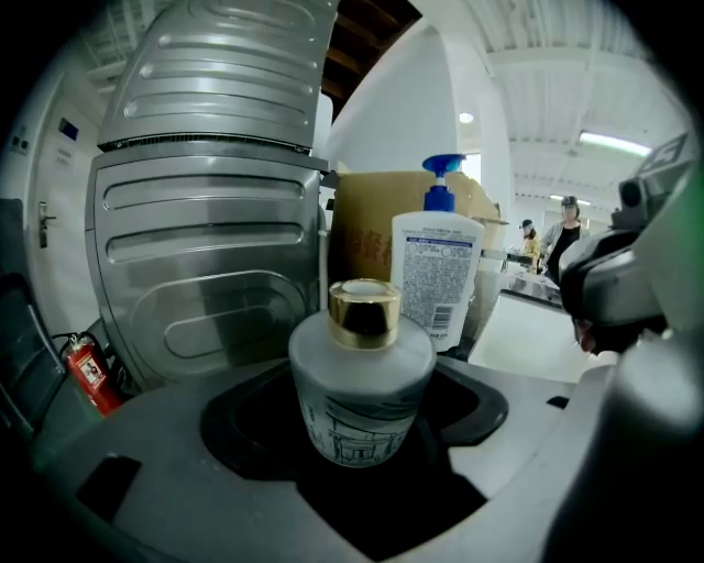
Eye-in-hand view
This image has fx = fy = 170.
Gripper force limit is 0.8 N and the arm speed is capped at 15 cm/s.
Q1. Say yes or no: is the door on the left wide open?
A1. No, it's closed.

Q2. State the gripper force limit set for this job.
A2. 0.8 N

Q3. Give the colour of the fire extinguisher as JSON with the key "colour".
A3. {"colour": "red"}

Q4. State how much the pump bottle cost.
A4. Can't tell from the photo.

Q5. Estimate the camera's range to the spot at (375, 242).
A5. 19.7 inches, roughly.

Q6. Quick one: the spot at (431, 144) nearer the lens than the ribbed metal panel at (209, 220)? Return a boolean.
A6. false

